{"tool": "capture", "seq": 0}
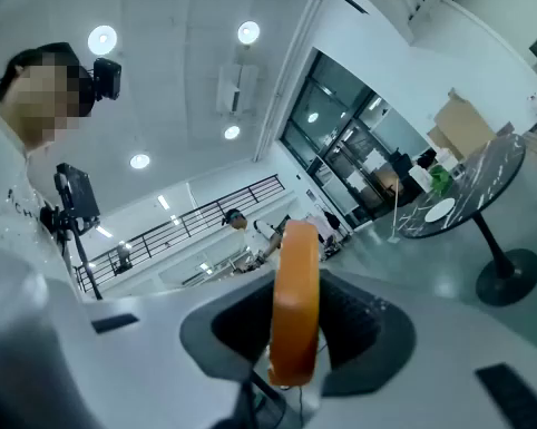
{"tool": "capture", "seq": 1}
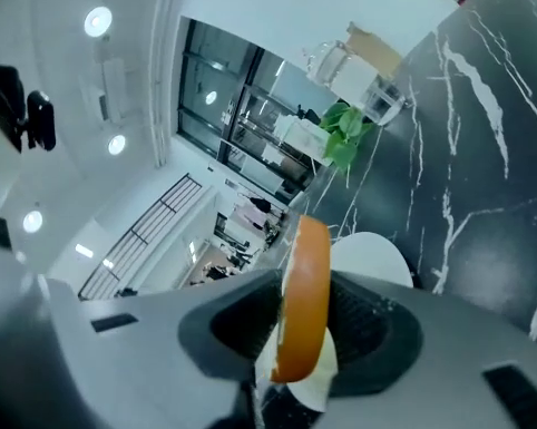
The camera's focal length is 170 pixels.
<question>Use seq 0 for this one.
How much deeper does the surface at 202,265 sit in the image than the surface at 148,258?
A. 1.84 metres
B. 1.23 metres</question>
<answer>B.</answer>
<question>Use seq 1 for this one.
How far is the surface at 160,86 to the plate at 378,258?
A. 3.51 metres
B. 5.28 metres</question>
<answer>B.</answer>
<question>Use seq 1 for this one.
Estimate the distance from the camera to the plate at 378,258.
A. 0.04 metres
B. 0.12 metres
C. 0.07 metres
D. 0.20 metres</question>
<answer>B.</answer>
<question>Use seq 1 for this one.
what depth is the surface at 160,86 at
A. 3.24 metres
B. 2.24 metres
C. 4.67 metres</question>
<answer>A.</answer>
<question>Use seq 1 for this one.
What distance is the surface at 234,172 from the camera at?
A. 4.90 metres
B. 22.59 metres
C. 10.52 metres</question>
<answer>A.</answer>
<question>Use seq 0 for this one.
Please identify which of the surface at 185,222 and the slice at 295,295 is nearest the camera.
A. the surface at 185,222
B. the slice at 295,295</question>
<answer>B.</answer>
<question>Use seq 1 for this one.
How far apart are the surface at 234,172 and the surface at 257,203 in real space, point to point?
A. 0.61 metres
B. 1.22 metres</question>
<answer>B.</answer>
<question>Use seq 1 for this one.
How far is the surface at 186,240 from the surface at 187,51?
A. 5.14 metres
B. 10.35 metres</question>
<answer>A.</answer>
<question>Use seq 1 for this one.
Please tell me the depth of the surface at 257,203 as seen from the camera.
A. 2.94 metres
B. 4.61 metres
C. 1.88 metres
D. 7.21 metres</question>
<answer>B.</answer>
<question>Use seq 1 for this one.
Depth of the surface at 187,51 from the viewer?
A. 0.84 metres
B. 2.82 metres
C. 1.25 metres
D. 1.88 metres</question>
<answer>B.</answer>
